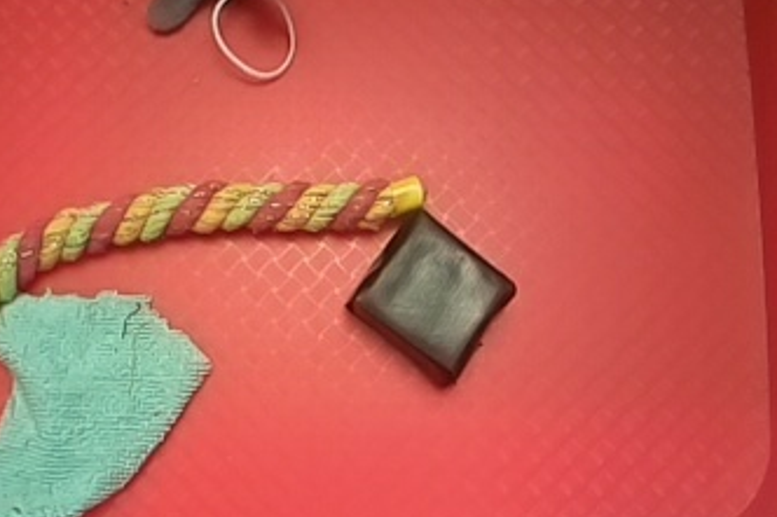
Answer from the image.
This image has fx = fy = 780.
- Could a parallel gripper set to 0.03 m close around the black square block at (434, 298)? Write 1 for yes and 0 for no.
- 0
